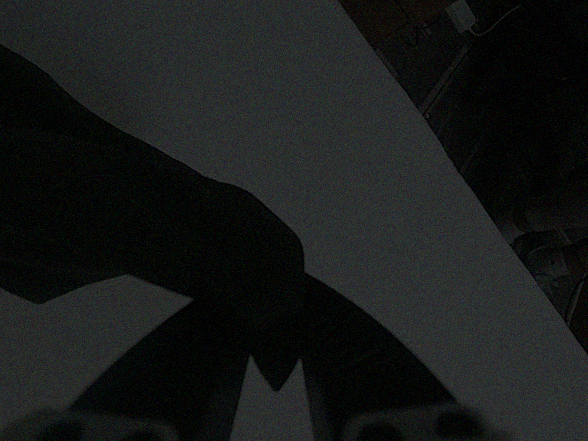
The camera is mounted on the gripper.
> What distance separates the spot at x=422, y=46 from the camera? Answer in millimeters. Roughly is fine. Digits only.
1463
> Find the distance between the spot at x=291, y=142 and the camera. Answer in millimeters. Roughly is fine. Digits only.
291
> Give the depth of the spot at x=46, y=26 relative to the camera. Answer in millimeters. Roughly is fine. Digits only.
225
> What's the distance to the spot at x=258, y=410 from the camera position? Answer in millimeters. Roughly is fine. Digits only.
264
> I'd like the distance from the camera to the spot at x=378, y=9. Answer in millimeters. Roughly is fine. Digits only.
1056
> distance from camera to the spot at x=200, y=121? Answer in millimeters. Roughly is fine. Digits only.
261
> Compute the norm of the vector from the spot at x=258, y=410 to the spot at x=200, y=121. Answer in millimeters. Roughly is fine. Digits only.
158
